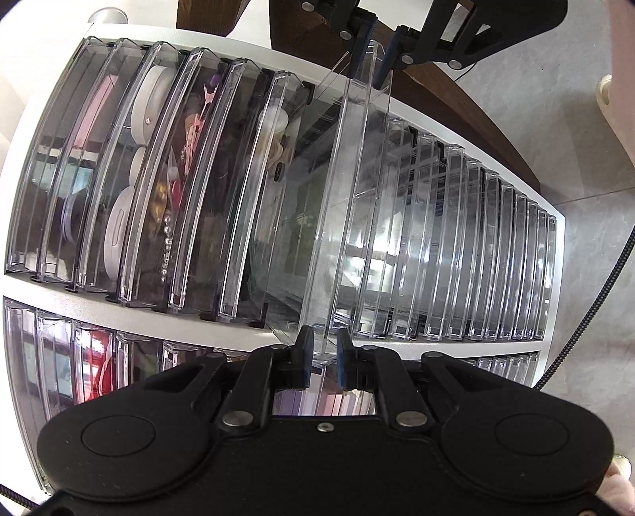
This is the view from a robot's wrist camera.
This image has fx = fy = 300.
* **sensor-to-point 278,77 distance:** 242 millimetres
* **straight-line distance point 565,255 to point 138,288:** 705 millimetres
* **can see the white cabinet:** yes
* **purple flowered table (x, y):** can't see any purple flowered table
